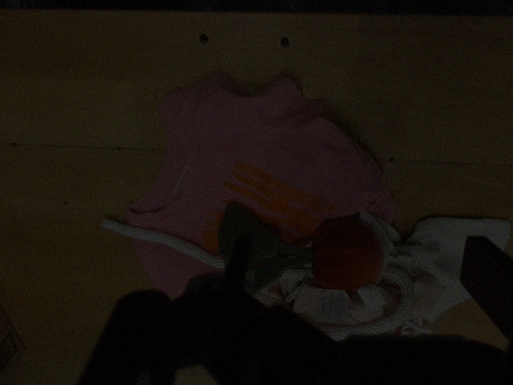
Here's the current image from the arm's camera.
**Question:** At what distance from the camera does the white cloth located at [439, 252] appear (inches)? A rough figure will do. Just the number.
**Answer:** 17

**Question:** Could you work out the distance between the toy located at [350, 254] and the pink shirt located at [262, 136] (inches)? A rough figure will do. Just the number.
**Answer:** 6

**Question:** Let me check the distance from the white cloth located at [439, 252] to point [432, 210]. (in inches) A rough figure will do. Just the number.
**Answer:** 2

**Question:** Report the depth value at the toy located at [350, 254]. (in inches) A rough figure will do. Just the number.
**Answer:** 15

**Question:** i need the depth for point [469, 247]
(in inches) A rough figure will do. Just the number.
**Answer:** 6

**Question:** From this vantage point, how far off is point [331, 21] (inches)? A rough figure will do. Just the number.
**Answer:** 14

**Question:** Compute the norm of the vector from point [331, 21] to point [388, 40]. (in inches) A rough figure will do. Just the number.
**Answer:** 2

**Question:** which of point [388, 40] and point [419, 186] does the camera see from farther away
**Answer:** point [419, 186]

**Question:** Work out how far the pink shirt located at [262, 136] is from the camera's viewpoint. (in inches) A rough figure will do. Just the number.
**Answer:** 16

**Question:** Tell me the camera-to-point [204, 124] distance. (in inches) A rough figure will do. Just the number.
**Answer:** 16

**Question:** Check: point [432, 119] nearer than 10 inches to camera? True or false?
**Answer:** false

